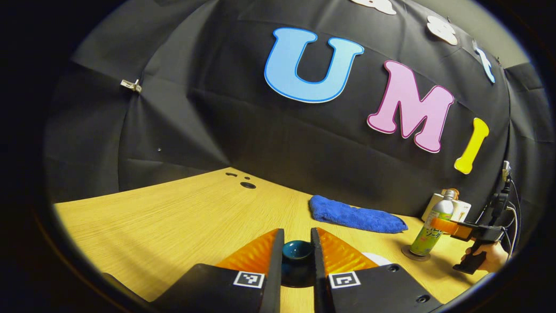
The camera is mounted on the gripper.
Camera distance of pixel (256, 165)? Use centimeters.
65.9
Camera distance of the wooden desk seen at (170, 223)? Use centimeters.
21.5
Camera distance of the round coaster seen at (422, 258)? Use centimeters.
21.0
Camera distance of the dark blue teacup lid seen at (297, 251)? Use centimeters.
11.5
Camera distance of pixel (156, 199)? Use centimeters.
26.1
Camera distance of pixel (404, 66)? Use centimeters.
42.8
